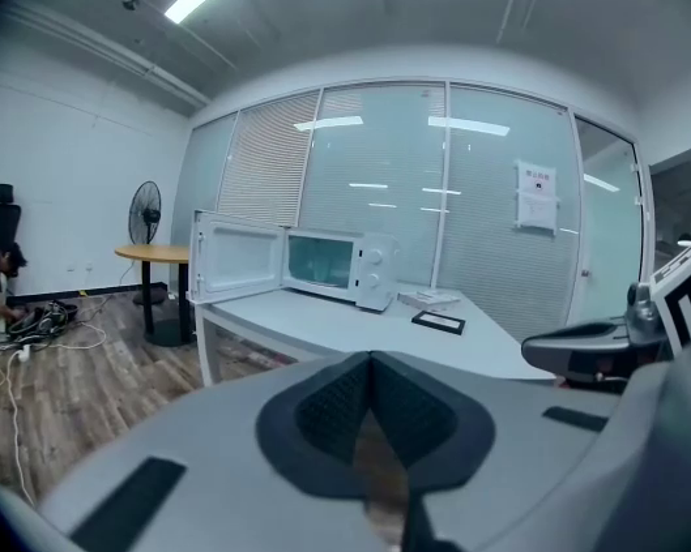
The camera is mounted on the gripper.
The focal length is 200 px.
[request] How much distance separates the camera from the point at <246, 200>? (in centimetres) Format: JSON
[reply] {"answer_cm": 172.3}
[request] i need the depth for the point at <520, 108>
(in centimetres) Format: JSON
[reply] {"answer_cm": 83.2}
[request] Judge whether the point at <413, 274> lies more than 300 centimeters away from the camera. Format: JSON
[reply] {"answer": false}
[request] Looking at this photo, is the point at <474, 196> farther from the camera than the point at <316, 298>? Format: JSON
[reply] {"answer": true}
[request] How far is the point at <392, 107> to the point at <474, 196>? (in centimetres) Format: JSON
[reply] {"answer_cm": 94.1}
